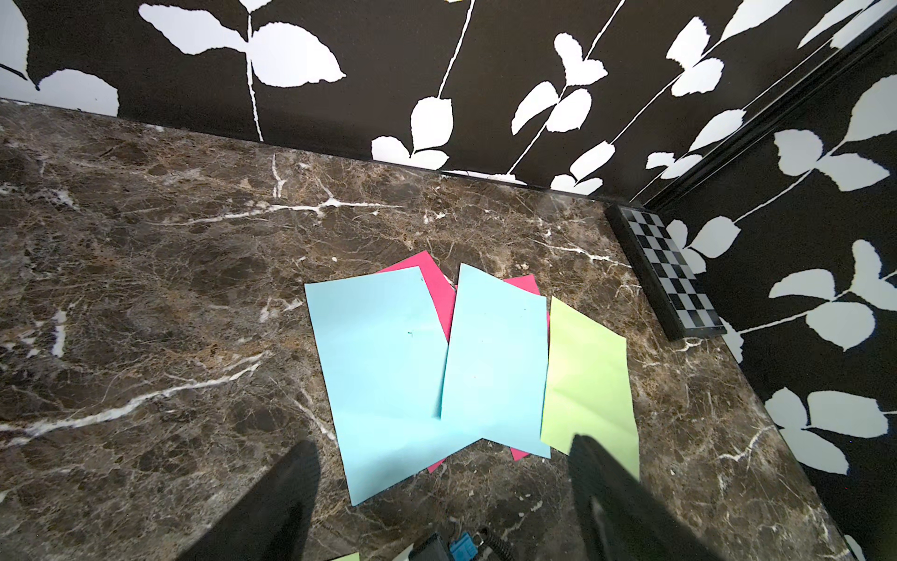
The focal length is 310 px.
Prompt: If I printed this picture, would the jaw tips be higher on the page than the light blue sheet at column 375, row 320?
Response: no

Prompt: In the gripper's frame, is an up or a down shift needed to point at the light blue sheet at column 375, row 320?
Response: down

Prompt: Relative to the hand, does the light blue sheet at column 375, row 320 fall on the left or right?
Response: left

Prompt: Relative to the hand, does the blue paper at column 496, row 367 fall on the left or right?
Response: right

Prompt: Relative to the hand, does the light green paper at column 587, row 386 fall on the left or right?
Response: right

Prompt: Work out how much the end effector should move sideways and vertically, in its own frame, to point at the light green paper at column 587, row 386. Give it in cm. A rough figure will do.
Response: right by 21; down by 25

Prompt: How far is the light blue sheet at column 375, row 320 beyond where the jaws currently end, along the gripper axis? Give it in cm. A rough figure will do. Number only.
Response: 25

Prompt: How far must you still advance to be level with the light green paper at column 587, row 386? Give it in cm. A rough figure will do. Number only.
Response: 27

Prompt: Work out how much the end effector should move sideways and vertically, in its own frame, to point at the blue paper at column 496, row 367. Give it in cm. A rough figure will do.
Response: right by 7; down by 20

